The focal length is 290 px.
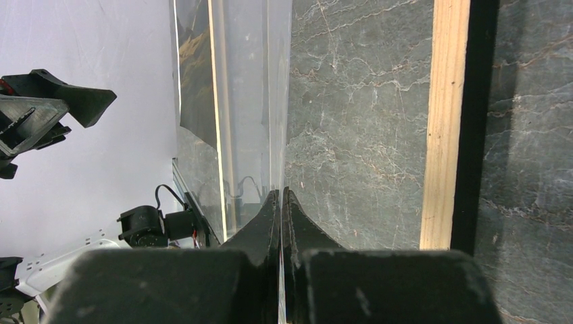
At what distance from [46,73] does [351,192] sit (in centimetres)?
47.2

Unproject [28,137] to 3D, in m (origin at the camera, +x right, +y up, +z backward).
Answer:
(-0.297, 0.030, -0.334)

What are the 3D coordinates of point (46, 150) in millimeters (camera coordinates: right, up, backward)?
(-616, 33, -747)

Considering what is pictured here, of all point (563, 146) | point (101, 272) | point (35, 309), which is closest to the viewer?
point (101, 272)

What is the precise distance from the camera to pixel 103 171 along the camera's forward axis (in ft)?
2.728

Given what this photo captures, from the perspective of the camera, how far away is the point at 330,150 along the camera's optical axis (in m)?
0.225

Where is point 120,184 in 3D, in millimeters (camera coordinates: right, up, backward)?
(-491, -64, -868)

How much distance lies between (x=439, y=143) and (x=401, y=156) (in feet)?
0.144

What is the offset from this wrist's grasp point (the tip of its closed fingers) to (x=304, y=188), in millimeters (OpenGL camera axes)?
(19, -6, -115)

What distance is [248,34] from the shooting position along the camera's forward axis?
33.2 centimetres

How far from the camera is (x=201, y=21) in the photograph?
47.0cm

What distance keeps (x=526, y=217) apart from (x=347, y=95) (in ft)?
0.399

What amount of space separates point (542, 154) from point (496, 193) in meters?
0.023

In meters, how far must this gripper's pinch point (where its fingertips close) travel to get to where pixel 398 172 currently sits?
0.073

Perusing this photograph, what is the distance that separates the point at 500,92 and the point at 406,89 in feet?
0.155

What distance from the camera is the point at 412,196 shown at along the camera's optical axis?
6.51 inches

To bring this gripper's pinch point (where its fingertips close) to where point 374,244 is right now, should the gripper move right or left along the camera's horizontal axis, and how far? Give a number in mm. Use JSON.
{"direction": "right", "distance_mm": 62}

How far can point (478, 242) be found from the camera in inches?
5.36

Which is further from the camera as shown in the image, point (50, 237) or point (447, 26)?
point (50, 237)

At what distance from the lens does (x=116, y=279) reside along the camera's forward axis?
1.25 inches

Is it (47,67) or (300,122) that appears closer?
(300,122)

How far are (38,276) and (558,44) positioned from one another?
2.439ft

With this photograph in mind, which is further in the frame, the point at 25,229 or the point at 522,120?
the point at 25,229

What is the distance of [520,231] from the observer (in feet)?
0.397

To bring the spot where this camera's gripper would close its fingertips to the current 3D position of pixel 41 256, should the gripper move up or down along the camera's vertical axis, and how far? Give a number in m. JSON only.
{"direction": "down", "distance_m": 0.164}

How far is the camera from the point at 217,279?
32 mm

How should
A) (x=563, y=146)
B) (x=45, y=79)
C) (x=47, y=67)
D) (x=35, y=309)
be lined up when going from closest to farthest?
(x=563, y=146), (x=45, y=79), (x=35, y=309), (x=47, y=67)
